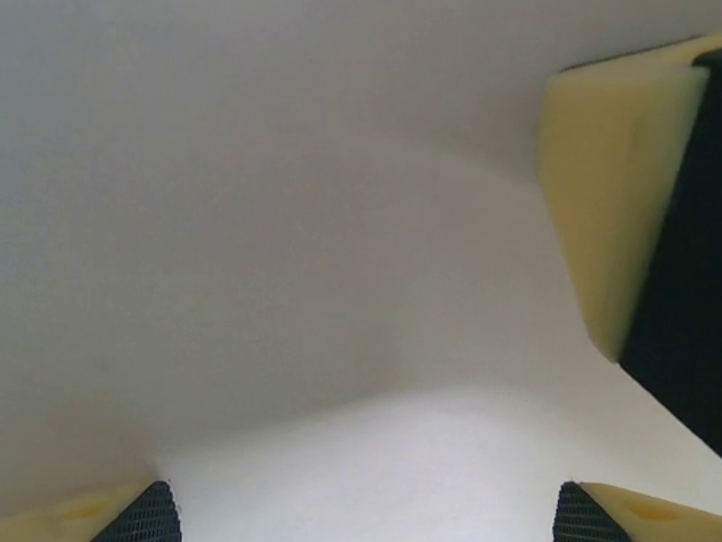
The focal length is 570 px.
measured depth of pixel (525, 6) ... 11.0 centimetres
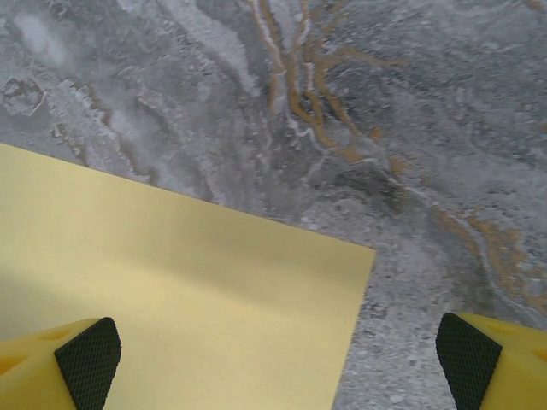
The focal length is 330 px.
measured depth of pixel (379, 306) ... 11.2 centimetres
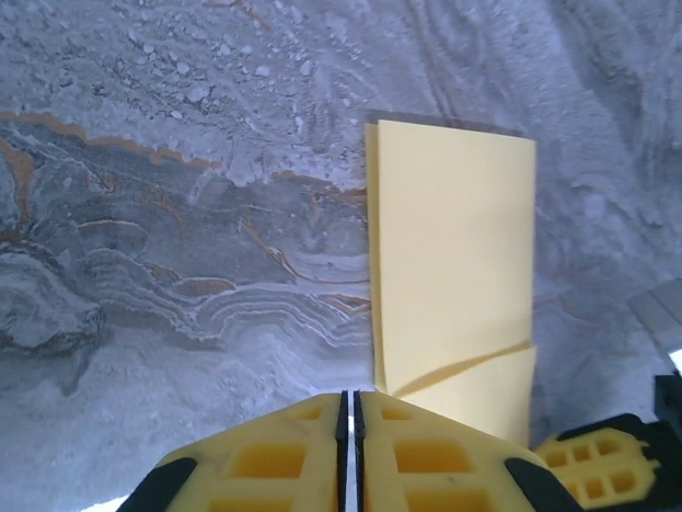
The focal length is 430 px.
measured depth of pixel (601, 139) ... 24.9 centimetres
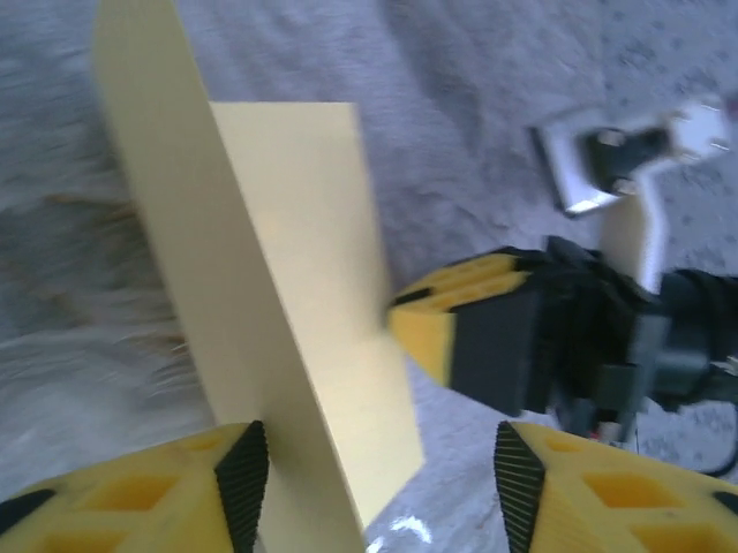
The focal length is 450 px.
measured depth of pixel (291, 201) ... 17.8 centimetres
